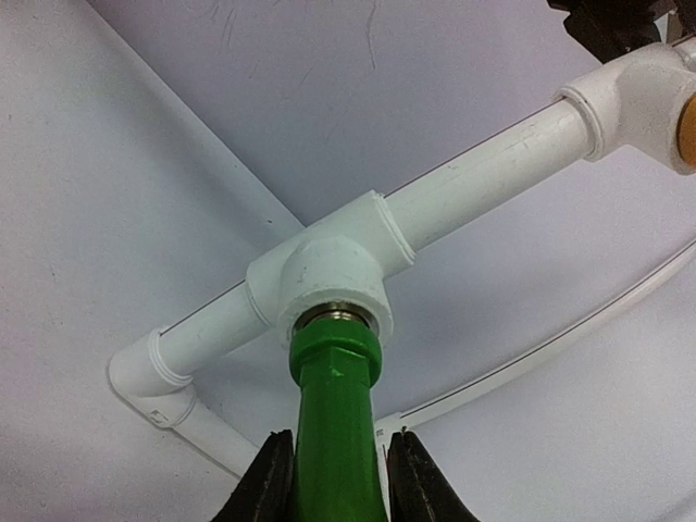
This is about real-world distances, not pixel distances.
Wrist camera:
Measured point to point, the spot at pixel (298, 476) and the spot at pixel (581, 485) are fifty-six centimetres apart.
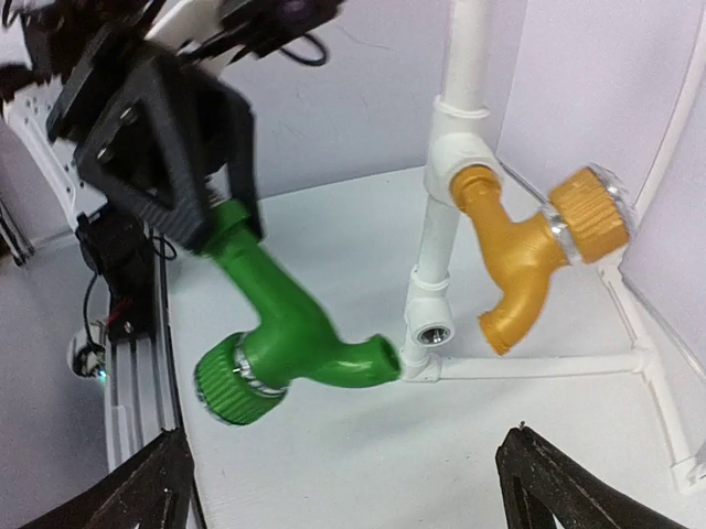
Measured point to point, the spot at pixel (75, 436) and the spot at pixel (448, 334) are forty-five centimetres apart.
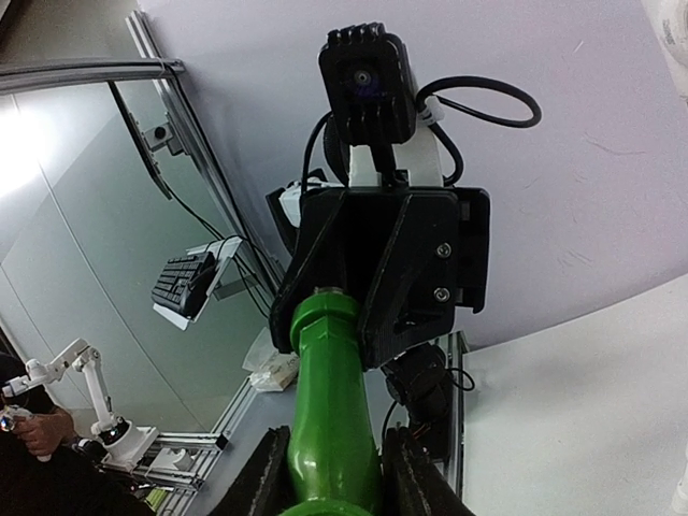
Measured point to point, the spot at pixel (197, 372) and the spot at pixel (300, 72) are one hundred twenty-eight centimetres apart.
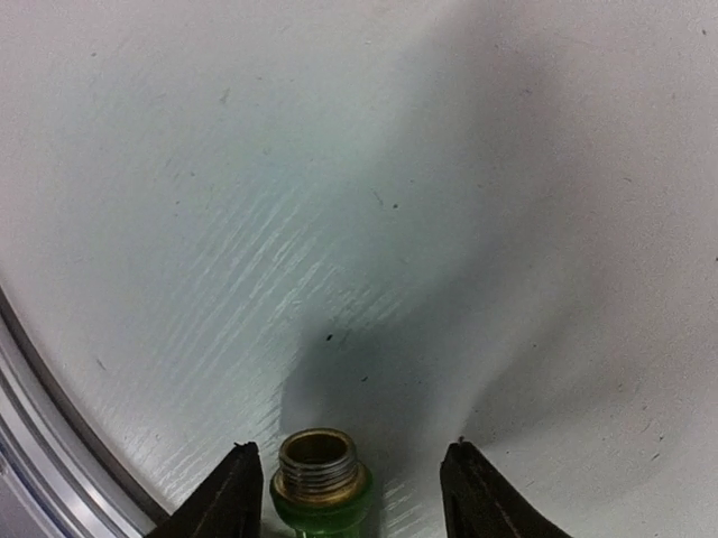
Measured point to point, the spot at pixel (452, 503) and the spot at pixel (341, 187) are nine centimetres apart.
